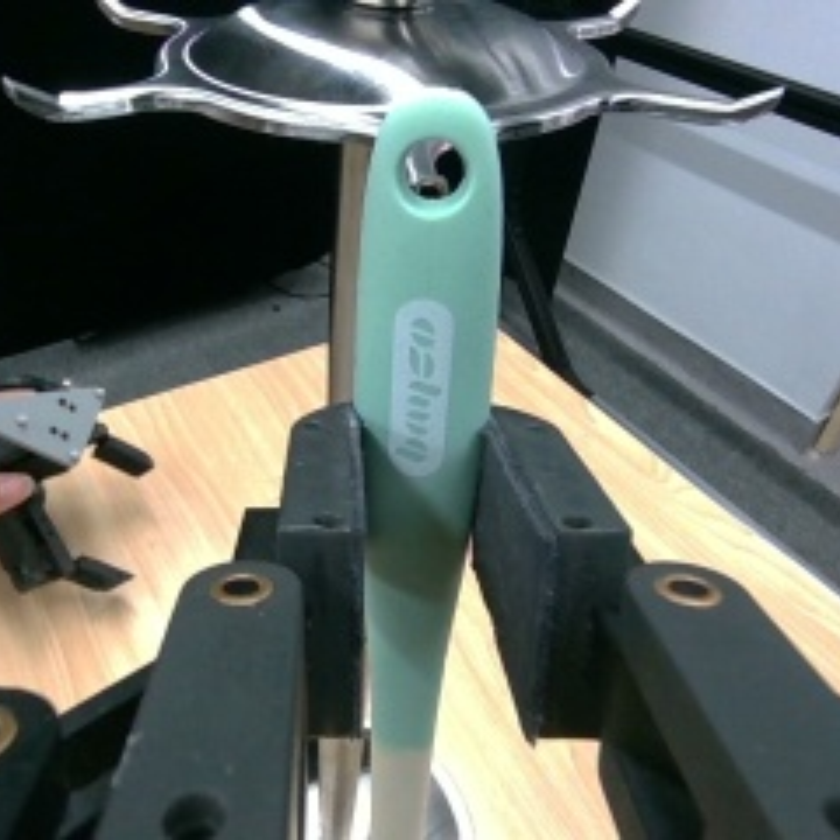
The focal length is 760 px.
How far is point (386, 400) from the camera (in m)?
0.10
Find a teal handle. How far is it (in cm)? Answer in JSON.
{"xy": [432, 236], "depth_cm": 8.7}
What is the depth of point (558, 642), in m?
0.08
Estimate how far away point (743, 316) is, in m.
1.57
